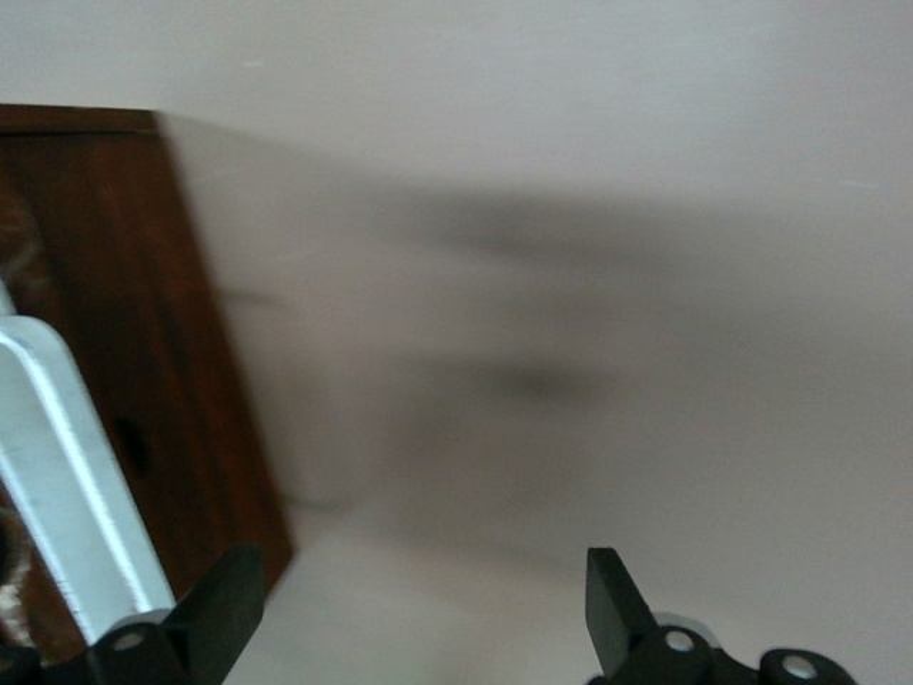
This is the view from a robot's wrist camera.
### How far laterally do the gripper fingers have to travel to be aligned with the white handle seen at (x=64, y=471)? (in millimeters)
165 to the left

### Say the depth of the white handle seen at (x=64, y=471). (in millimeters) Leave out the unit.
247

